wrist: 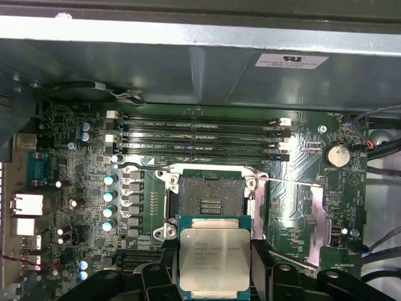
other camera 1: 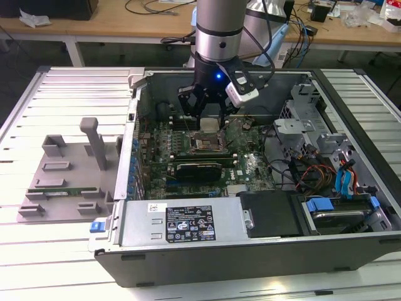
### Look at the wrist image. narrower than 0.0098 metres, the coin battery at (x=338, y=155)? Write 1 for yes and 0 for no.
0

